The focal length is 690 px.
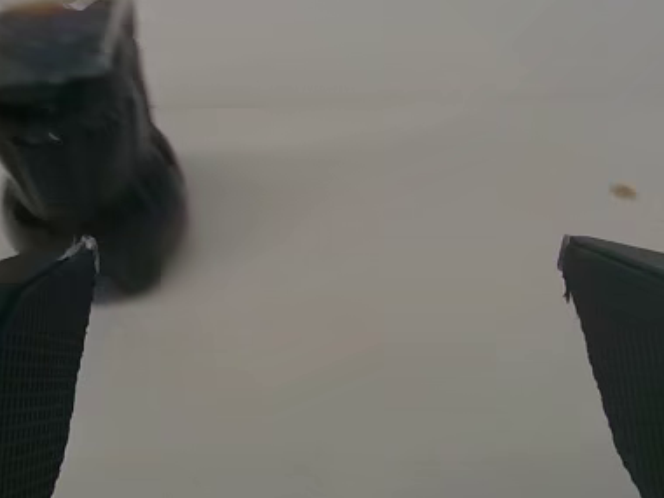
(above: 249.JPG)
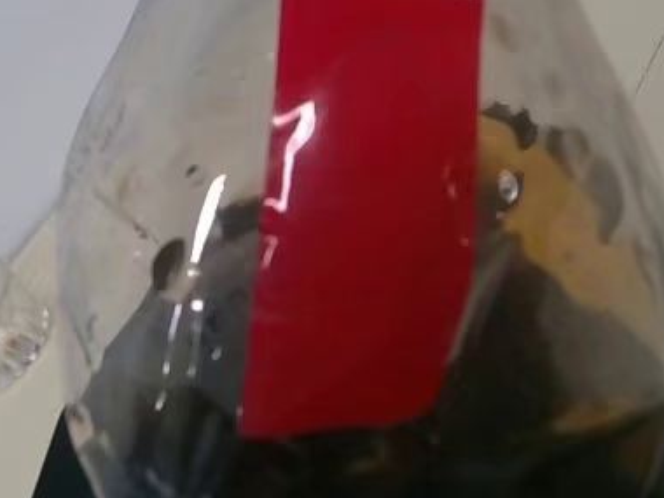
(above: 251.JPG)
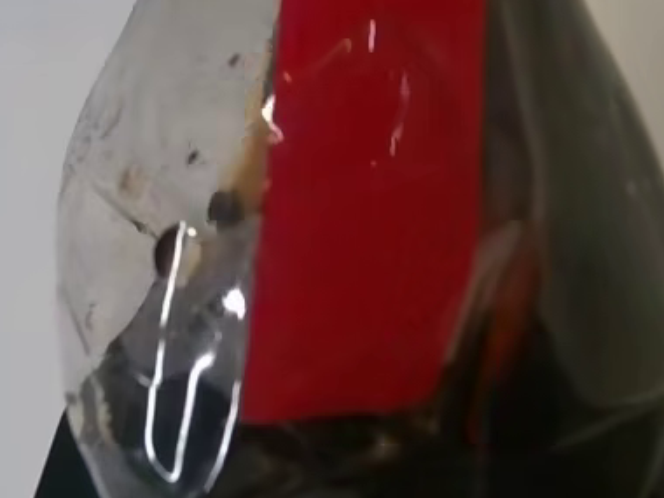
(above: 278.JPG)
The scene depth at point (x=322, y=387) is 6.9 cm.
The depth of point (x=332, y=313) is 8.0 cm.
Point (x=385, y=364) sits 7.5 cm from the camera.
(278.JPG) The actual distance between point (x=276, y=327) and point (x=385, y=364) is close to 1.2 cm.
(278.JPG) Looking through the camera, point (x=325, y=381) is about 6.9 cm away.
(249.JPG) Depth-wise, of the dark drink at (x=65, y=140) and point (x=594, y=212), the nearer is the dark drink at (x=65, y=140).
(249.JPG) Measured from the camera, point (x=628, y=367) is 8.9 cm away.
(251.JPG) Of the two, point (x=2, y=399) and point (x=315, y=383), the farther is point (x=2, y=399).
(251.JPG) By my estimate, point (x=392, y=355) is 7.0 cm from the camera.
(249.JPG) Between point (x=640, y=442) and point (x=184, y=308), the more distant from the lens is point (x=184, y=308).
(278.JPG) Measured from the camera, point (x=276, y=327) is 7.5 cm away.
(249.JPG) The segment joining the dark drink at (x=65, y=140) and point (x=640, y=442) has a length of 15.7 cm.
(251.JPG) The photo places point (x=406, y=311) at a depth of 7.1 cm.
